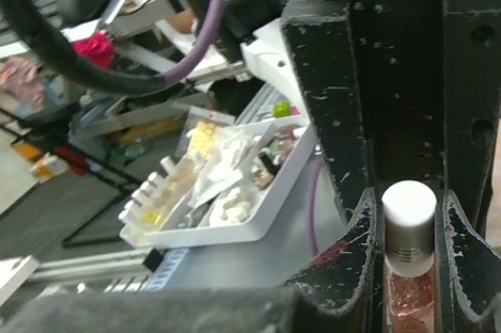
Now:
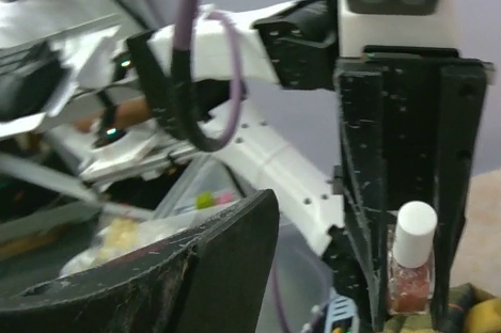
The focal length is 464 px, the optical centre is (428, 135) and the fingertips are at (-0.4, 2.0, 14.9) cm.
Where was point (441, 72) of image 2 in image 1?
[443, 6]
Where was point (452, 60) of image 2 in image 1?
out of view
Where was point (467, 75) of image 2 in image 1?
[482, 9]
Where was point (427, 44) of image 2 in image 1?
out of view
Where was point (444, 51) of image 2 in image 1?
out of view
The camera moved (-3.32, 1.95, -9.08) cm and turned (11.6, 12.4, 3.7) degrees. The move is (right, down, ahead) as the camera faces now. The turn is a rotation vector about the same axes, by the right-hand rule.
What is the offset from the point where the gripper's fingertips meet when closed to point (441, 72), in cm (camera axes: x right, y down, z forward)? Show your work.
Same point in image 1: (443, 6)
Lens distortion: small
With the camera's turn undone = (443, 6) rotated by (-11.6, -12.4, -3.7) degrees = (337, 105)
Shift in x = 337 - 441 = -104 px
Pixels from centre = 337 - 428 = -91 px
Depth = (focal length * move right - pixels from centre * move ahead) / shift = (464 * (-3.32) - (-91) * (-9.08)) / (-104) = (-1540.48 - 826.28) / (-104) = -2366.76 / (-104) = 22.8 cm
Right of the camera = (x - centre x) * depth / focal length = (441 - 428) * 22.8 / 464 = 0.6 cm
Down from the camera = (y - centre y) * depth / focal length = (72 - 135) * 22.8 / 464 = -3.1 cm
From the fingertips = (right, down, depth) - fingertips = (0.6, -3.1, 22.8) - (-0.4, 2.0, 14.9) = (1.0, -5.1, 7.9) cm
Between the fingers? no
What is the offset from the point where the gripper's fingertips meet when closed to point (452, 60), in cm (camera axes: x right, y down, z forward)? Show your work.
Same point in image 1: out of view, so can't triangulate
Estimated depth ≈ 22.5 cm
Right of the camera = (x - centre x) * depth / focal length = (452 - 428) * 22.5 / 464 = 1.2 cm
Down from the camera = (y - centre y) * depth / focal length = (60 - 135) * 22.5 / 464 = -3.6 cm
From the fingertips = (right, down, depth) - fingertips = (1.2, -3.6, 22.5) - (-0.4, 2.0, 14.9) = (1.6, -5.6, 7.6) cm
Between the fingers? no
